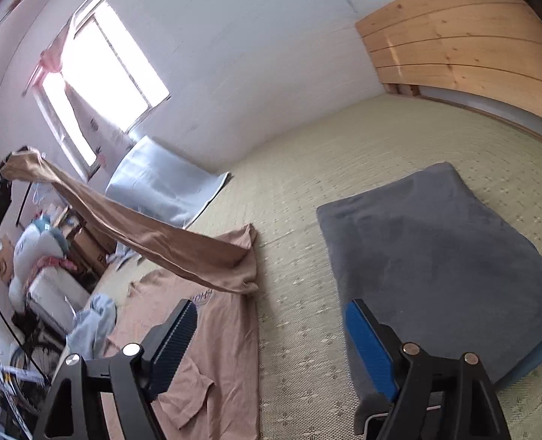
Give the depth of point 261,250 relative to the camera.
[a] 32 inches
[b] 19 inches
b
Give the depth of point 116,173 relative to the camera.
[a] 42 inches
[b] 25 inches
[c] 114 inches
[d] 69 inches
a
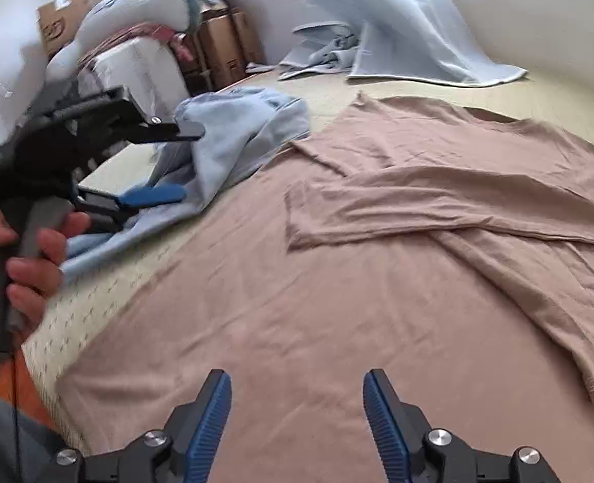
Give the depth of point 198,296 relative to the camera.
[a] 11 inches
[b] 3 inches
[c] 6 inches
a
Give the depth of point 515,85 relative to the camera.
[a] 49 inches
[b] 25 inches
b
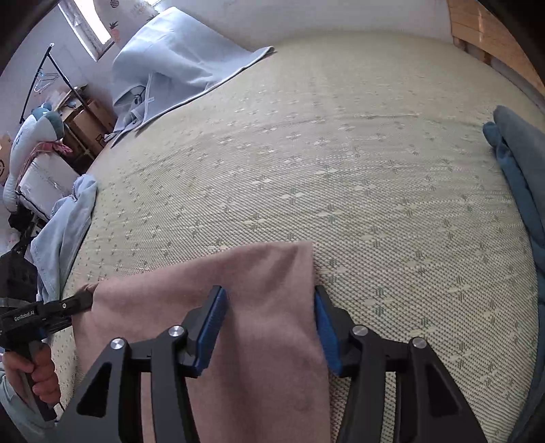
Give the depth of point 322,72 relative to the camera.
[a] 12 inches
[b] 21 inches
a
Give the depth of point 318,148 relative to the camera.
[a] 14 inches
[b] 8 inches
b
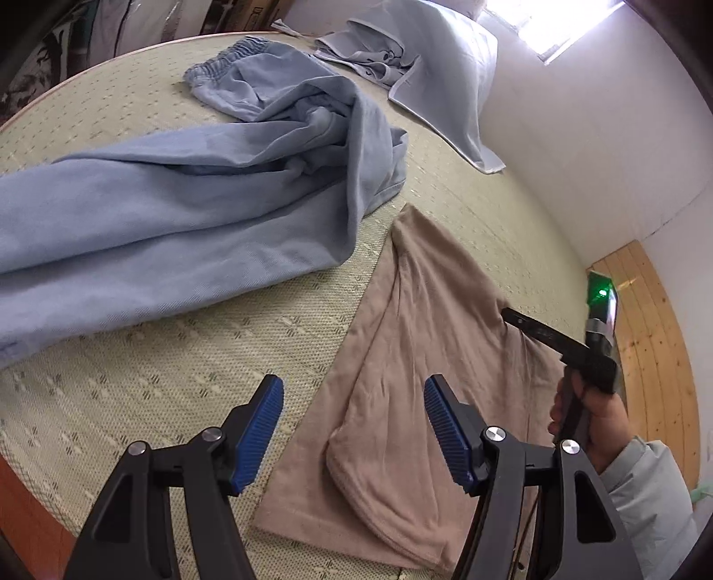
Give the depth of point 161,287 relative to the camera.
[a] 6 inches
[b] 12 inches
a
Give the depth of point 444,84 relative to the camera.
[a] 47 inches
[b] 11 inches
[c] 23 inches
[d] 6 inches
c
